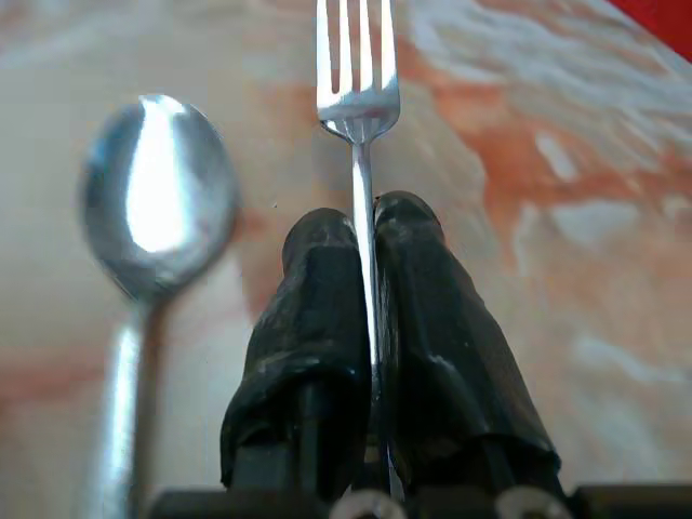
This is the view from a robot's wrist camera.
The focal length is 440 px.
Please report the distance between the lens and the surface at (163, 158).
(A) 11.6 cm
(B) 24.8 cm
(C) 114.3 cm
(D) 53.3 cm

A

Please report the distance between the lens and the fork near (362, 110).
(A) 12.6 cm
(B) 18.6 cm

A

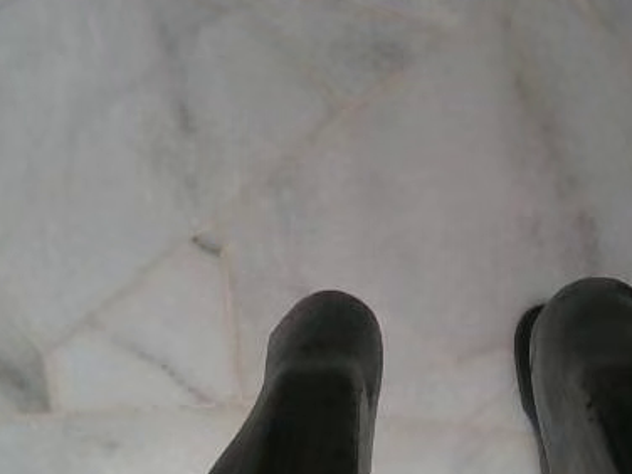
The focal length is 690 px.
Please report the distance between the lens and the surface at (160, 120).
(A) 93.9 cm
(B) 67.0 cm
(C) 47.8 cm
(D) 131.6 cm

B

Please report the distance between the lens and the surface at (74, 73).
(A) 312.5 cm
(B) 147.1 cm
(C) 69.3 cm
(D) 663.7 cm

C

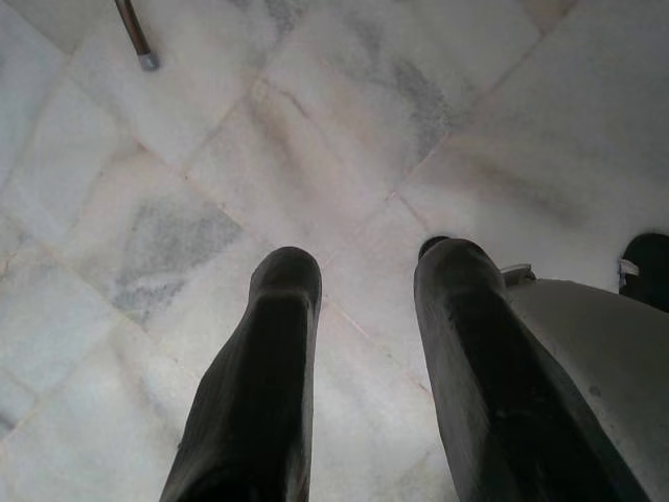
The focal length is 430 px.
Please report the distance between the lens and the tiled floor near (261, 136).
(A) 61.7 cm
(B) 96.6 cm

A

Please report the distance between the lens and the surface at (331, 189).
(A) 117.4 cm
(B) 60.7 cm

B

